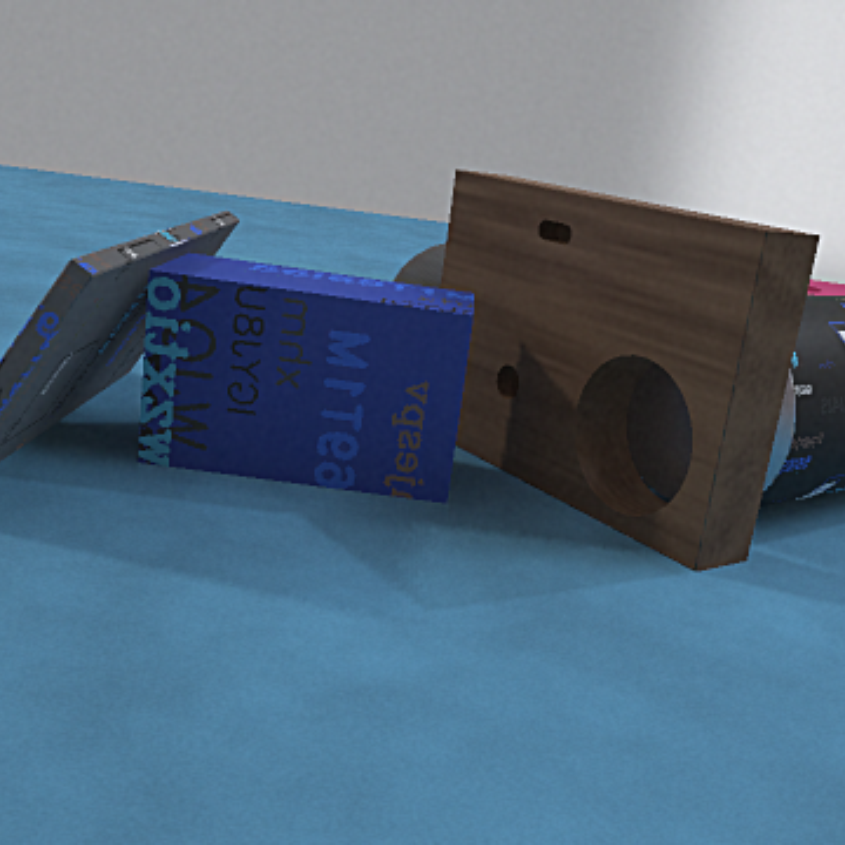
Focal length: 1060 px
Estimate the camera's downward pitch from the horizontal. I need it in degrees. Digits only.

16

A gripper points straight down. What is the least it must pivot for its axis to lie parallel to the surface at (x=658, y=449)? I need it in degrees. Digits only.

0

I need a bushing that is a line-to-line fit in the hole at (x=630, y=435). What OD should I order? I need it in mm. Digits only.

50

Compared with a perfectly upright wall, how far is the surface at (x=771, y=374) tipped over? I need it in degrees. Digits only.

0

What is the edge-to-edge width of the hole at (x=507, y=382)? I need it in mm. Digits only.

12

